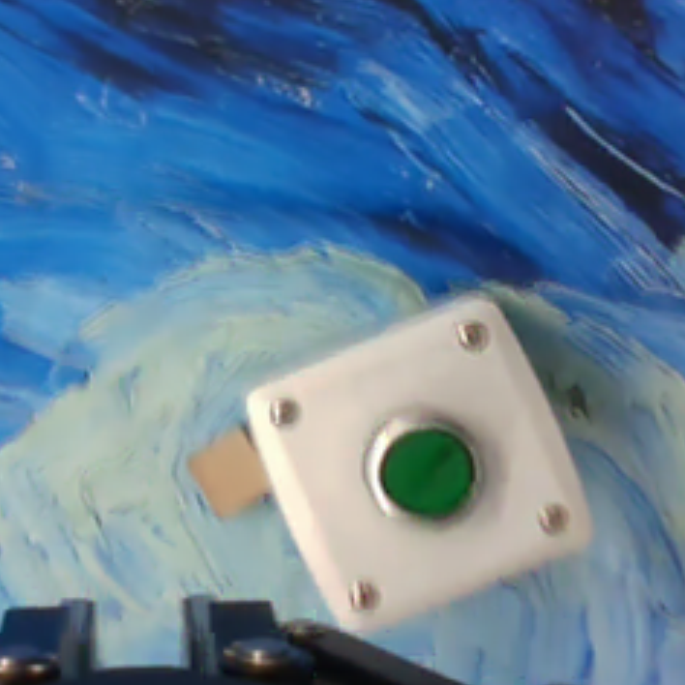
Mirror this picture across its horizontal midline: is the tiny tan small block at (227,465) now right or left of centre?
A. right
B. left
B
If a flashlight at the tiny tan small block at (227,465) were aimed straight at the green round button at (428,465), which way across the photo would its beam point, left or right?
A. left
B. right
B
